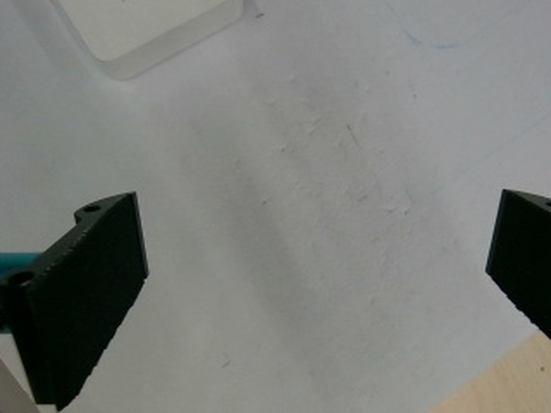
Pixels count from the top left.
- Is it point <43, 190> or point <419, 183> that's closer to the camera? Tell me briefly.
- Point <43, 190>, it seems.
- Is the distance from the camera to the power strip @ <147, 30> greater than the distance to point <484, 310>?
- no
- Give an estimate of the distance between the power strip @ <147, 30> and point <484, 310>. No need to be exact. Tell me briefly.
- Roughly 26 cm.
